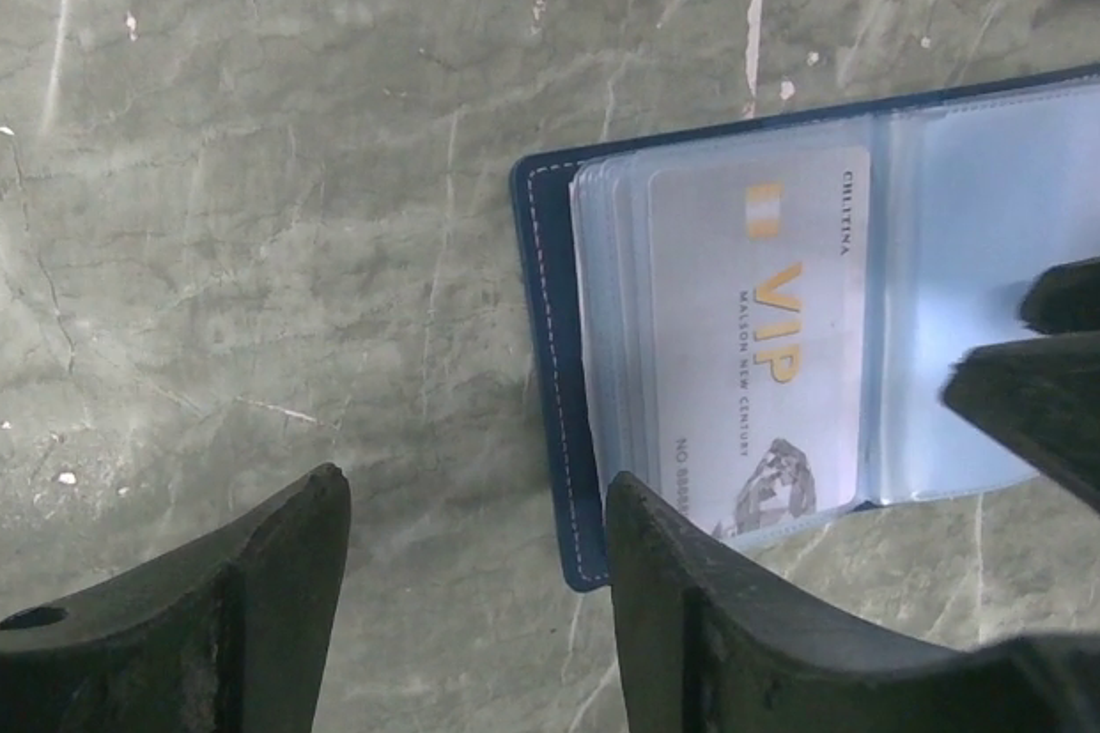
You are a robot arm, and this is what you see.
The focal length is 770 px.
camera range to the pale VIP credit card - 161 mm
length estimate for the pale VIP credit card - 86 mm
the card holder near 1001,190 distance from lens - 172 mm
